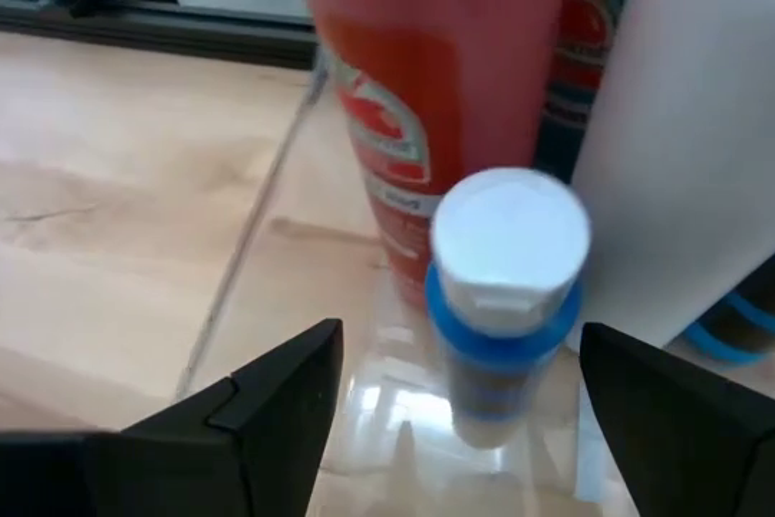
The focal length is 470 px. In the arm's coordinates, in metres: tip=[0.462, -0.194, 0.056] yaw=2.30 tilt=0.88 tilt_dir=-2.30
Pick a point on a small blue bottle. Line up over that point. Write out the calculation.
Small blue bottle: at (507, 293)
Spot straight below the gripper: (464, 339)
Error right in the picture ≈ 0.008 m
Error up in the picture ≈ -0.005 m, after correcting for the viewing angle (in raw pixels, the point is above the landing spot)
Picture right, in the arm's axes = (cos(yaw), sin(yaw)) = (cos(2.30), sin(2.30)) = (-0.666, 0.746)
Picture up, in the arm's axes = (-sin(yaw), cos(yaw)) = (-0.746, -0.666)
Move = error right × picture right + error up × picture up = 0.008 × (-0.666, 0.746) + (-0.005) × (-0.746, -0.666) = (-0.002, 0.009) m
Goal = tip + move = (0.462, -0.194) + (-0.002, 0.009) = (0.460, -0.185) m
Distance to move = √((-0.002)² + 0.009²) = 0.009 m
Lined up already (within 0.02 m)? 0.009 < 0.02, so yes
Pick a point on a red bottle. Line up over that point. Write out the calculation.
Red bottle: at (439, 99)
Spot straight below the gripper: (464, 339)
Error right in the picture ≈ -0.001 m
Error up in the picture ≈ 0.030 m
Picture right, in the arm's axes = (cos(yaw), sin(yaw)) = (cos(2.30), sin(2.30)) = (-0.666, 0.746)
Picture up, in the arm's axes = (-sin(yaw), cos(yaw)) = (-0.746, -0.666)
Move = error right × picture right + error up × picture up = -0.001 × (-0.666, 0.746) + 0.030 × (-0.746, -0.666) = (-0.022, -0.021) m
Goal = tip + move = (0.462, -0.194) + (-0.022, -0.021) = (0.440, -0.215) m
Distance to move = √((-0.022)² + (-0.021)²) = 0.030 m
Lined up already (within 0.02 m)? 0.030 ≥ 0.02, so no
